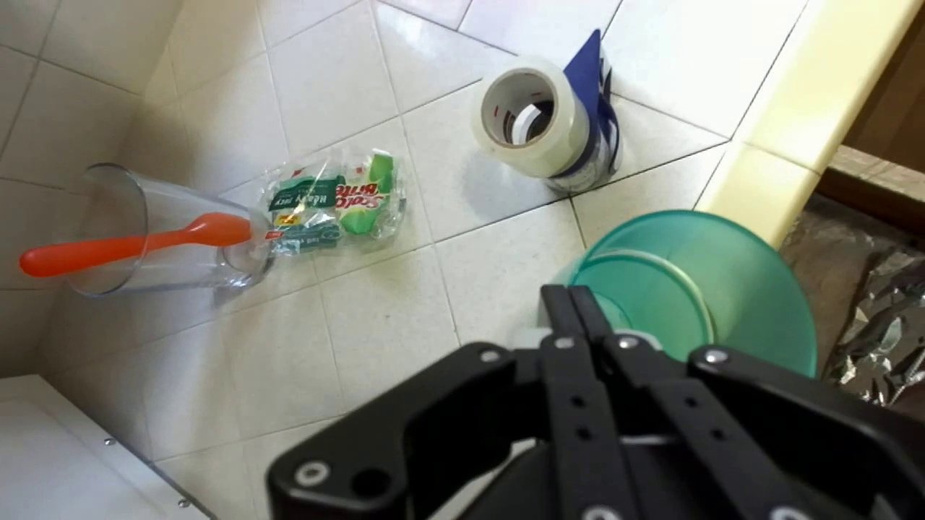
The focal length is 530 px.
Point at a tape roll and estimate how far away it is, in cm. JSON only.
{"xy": [518, 113], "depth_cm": 31.9}
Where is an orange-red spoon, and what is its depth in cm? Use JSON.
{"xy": [220, 230], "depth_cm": 41.2}
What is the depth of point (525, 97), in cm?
31.2
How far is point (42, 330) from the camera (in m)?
0.555
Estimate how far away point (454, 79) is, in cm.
41.2
